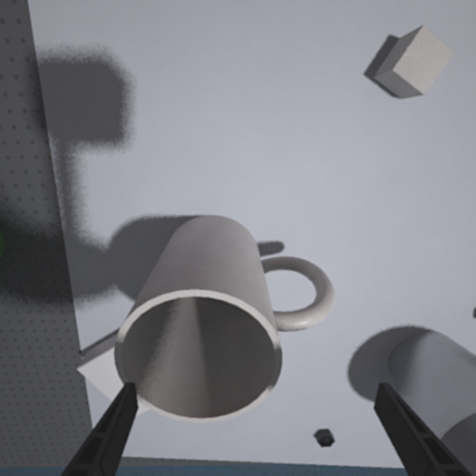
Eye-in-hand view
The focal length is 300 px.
The forward offset of the cup seen at (445, 393) from the gripper's fingertips along the approach axis is 6.7 centimeters.
The forward offset of the nut seen at (325, 438) from the gripper's fingertips along the approach axis is 12.7 centimeters.
The forward offset of the cube seen at (414, 63) from the gripper's fingertips along the approach axis is 10.5 centimeters.
The forward offset of the mug seen at (210, 335) from the gripper's fingertips along the approach axis is 8.1 centimeters.
